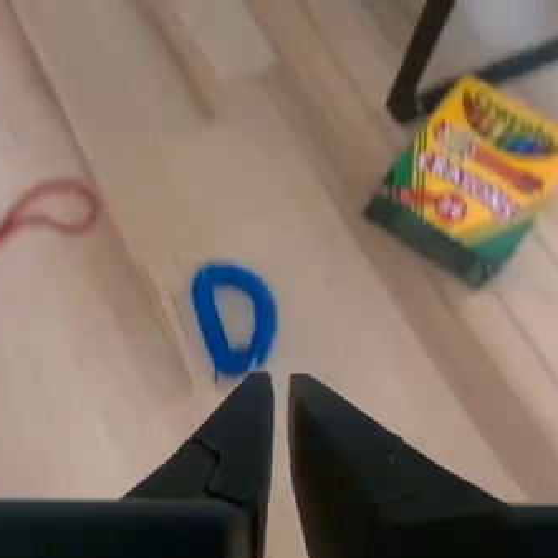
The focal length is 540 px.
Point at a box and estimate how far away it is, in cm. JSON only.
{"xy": [476, 176], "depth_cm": 27.0}
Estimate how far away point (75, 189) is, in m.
0.30
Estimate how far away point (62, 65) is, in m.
0.33
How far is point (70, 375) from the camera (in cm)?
25.8
